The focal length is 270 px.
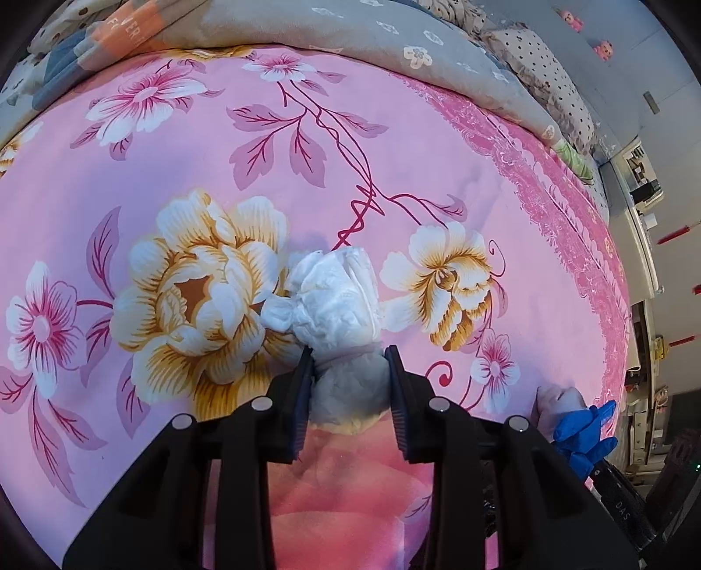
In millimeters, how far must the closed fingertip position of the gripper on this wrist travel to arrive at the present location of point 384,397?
34

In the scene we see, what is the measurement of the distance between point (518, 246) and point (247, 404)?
10.07 inches

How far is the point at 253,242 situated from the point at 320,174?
6.1 cm

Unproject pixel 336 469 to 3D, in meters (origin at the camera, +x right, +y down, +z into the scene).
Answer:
(-0.008, 0.091, 0.110)

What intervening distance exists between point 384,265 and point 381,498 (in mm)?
135

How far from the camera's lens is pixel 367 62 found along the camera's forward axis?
22.8cm

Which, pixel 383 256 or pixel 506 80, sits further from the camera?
pixel 506 80

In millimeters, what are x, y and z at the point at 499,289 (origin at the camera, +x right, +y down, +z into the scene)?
(117, 4, 191)

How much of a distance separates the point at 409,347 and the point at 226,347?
9.7 centimetres

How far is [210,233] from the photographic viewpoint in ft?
0.393

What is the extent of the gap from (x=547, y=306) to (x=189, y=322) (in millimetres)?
294

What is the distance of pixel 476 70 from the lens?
0.962ft

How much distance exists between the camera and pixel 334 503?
101 millimetres

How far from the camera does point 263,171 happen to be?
14.2 centimetres

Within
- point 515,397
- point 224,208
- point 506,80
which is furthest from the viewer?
point 506,80

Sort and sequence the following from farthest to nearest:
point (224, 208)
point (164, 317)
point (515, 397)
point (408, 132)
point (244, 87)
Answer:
point (408, 132) → point (515, 397) → point (244, 87) → point (224, 208) → point (164, 317)

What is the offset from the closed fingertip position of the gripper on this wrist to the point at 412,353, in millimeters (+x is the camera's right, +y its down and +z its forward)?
(35, 4, 17)

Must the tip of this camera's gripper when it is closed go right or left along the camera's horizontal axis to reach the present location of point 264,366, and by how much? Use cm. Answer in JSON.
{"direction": "left", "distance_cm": 4.1}

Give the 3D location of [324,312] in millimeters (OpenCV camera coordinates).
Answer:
(-11, 11, 108)

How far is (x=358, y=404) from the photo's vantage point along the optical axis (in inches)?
3.82

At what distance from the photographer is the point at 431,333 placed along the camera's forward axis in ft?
0.509

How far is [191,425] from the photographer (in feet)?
0.202

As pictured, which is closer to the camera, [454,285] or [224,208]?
[224,208]

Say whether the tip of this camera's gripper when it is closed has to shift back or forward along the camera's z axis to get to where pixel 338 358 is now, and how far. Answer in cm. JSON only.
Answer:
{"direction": "back", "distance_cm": 2.6}

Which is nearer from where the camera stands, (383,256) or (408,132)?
(383,256)

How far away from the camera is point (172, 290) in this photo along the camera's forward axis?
0.345 ft

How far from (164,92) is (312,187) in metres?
0.141
